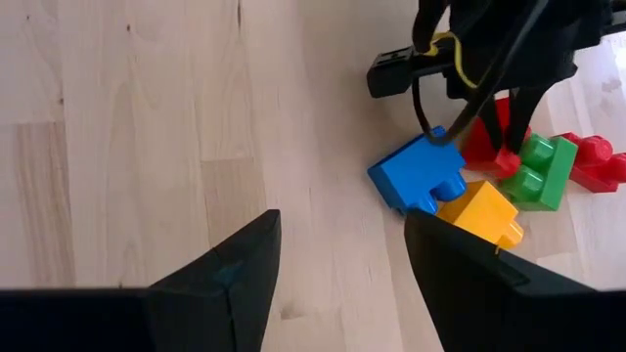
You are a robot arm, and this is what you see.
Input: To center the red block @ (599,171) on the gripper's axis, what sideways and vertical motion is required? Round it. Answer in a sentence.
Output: The sideways and vertical offset from the gripper's axis to the red block @ (599,171) is 24 cm right and 4 cm down.
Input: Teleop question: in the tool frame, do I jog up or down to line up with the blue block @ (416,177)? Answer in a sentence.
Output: To aim directly at the blue block @ (416,177), the end effector must shift, in its own frame, down.
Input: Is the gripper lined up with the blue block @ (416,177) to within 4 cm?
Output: no
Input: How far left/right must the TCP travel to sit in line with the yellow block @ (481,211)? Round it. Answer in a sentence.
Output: With respect to the gripper tips, the lateral displacement of the yellow block @ (481,211) is 12 cm right.
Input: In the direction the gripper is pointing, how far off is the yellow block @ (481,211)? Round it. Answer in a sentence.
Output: Projected onto the approach axis, the distance from the fingertips to the yellow block @ (481,211) comes to 13 cm.
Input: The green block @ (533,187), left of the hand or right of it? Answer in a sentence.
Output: Relative to my fingers, the green block @ (533,187) is on my right.
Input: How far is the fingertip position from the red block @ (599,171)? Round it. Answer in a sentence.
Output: The Euclidean distance from the gripper fingertips to the red block @ (599,171) is 30 cm.
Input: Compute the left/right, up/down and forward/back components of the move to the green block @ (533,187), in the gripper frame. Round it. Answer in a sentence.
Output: Measured from the fingertips in the tool frame, the green block @ (533,187) lies 17 cm right, 5 cm down and 15 cm forward.
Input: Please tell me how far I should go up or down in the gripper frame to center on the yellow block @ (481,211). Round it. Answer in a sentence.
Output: The up/down offset of the yellow block @ (481,211) from the tool axis, in the gripper's frame, is 6 cm down.
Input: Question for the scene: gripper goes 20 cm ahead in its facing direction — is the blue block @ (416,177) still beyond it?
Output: no
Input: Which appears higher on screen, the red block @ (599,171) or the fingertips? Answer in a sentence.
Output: In the shot, the red block @ (599,171) appears higher than the fingertips.
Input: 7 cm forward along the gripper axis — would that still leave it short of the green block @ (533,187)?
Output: yes
